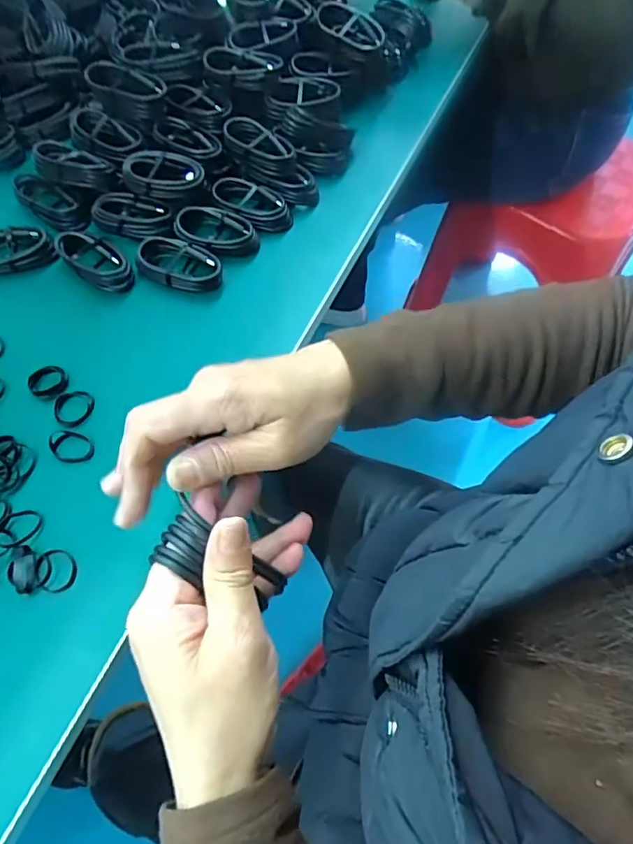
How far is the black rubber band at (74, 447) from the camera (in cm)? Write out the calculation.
Edges: (48, 447), (94, 447)
True span ≈ 3.3 cm
Span in pixels = 94 - 48 = 46 px
Focal length ≈ 530 px
Depth = focal length * true span / span in pixels = 530 * 3.3 / 46 = 38.0 cm
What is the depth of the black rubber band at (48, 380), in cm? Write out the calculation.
Edges: (27, 382), (68, 382)
True span ≈ 3.2 cm
Span in pixels = 68 - 27 = 41 px
Depth = focal length * true span / span in pixels = 530 * 3.2 / 41 = 41.4 cm
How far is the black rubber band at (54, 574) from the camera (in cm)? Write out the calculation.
Edges: (55, 549), (55, 594)
True span ≈ 2.9 cm
Span in pixels = 594 - 549 = 45 px
Depth = focal length * true span / span in pixels = 530 * 2.9 / 45 = 34.2 cm
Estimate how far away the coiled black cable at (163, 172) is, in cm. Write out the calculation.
Edges: (121, 172), (205, 180)
True span ≈ 7.4 cm
Span in pixels = sqrt((205 - 121)^2 + (180 - 172)^2) = 84 px
Depth = focal length * true span / span in pixels = 530 * 7.4 / 84 = 46.7 cm
